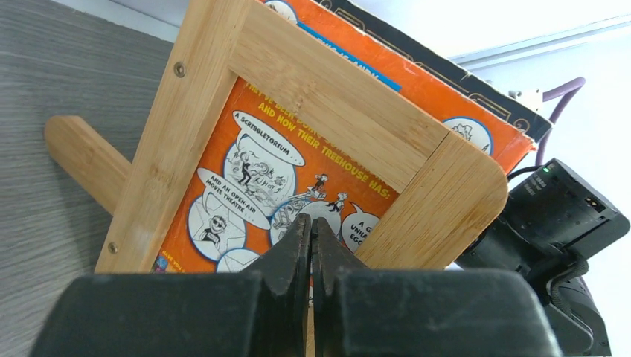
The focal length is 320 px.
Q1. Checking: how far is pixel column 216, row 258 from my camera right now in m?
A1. Somewhere near 0.180 metres.

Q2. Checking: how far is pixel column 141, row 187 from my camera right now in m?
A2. Somewhere near 0.173 metres.

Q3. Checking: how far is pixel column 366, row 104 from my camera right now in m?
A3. Somewhere near 0.120 metres.

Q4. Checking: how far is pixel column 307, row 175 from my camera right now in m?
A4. Somewhere near 0.151 metres.

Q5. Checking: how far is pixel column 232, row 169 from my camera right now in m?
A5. Somewhere near 0.165 metres.

